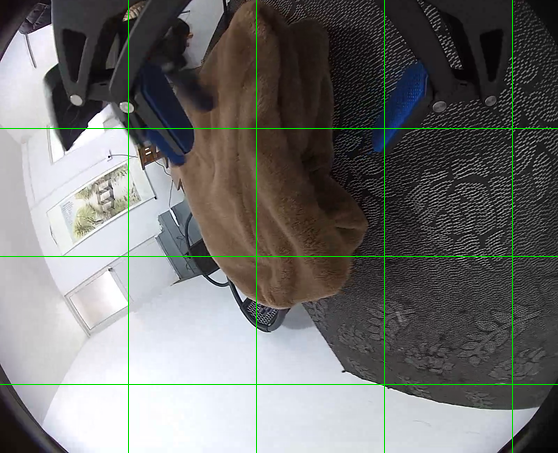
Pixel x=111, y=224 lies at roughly two hundred twenty-five centimetres from the camera.
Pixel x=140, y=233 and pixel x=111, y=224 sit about forty-eight centimetres from each other.
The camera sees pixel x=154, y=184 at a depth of two hundred sixty-one centimetres.
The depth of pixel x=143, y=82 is five centimetres.
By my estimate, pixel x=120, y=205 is two hundred thirty-seven centimetres from the camera.
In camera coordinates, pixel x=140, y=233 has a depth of two hundred forty-four centimetres.
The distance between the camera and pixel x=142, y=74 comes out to five centimetres.
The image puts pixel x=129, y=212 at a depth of two hundred forty centimetres.
